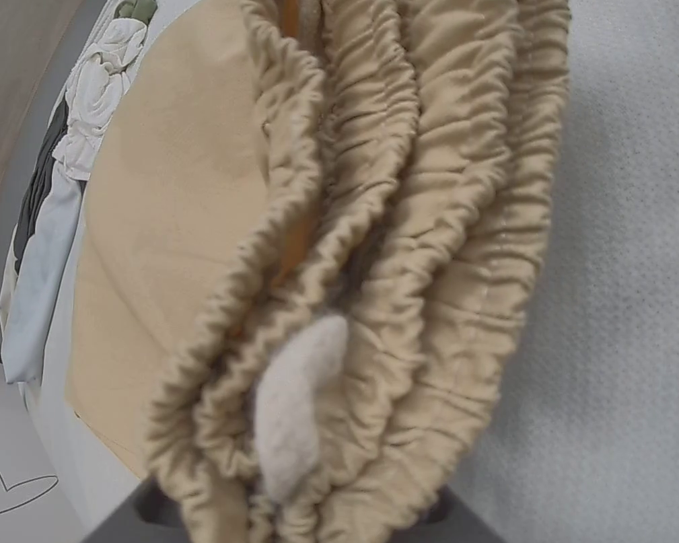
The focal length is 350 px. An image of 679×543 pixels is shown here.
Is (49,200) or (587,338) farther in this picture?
(49,200)

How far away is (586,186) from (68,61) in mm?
1217

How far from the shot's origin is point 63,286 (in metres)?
0.329

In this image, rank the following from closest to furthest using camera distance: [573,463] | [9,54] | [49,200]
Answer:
[573,463] < [49,200] < [9,54]

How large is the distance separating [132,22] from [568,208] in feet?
1.683

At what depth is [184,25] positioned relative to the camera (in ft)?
0.430

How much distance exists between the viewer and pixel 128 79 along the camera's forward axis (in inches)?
12.81

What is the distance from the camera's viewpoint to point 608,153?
0.228ft

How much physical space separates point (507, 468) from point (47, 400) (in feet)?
1.478

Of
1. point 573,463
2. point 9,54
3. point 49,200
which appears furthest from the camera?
point 9,54

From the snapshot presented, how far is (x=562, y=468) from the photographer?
0.070m

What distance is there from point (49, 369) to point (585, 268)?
1.538 ft

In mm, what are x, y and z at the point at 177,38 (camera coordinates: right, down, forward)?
(-76, -111, 133)

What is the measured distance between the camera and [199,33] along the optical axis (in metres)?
0.123

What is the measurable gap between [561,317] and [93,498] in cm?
31.2

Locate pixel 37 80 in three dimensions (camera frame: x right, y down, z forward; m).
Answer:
(-0.839, -0.512, 0.655)

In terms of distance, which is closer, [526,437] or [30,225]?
[526,437]

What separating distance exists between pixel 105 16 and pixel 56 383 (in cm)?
91.6

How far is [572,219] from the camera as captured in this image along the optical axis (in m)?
0.074

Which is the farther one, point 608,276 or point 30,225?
point 30,225

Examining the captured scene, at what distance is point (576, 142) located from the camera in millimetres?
74

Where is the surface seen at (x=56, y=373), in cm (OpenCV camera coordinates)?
(-29.1, 11.9, 29.3)

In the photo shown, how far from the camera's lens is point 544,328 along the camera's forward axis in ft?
0.250
